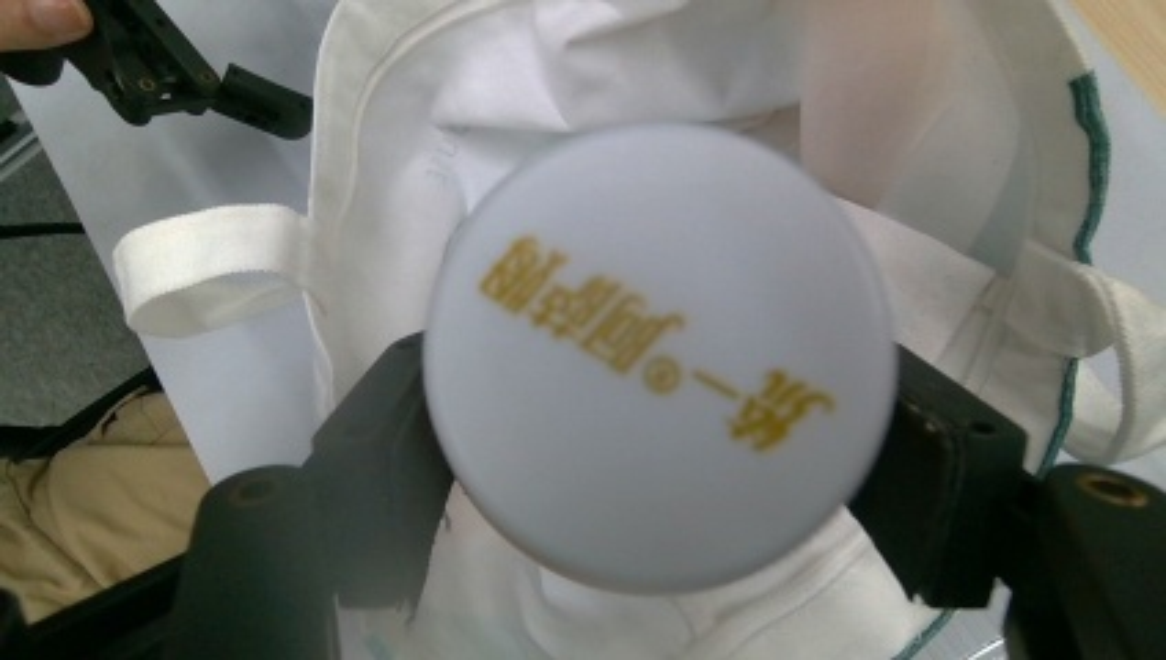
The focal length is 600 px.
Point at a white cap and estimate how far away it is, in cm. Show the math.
Pixel: (661, 339)
Endpoints: (467, 493), (845, 223)
Size in pixels = sqrt((845 - 467)^2 + (493 - 223)^2) = 465 px
Physical size ≈ 5.6 cm
Depth = focal length * physical size / size in pixels = 600 * 5.6 / 465 = 7.2 cm
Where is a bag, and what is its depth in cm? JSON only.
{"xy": [925, 97], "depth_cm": 19.4}
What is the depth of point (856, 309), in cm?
7.1
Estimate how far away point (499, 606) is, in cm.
21.3
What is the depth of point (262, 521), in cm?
6.2
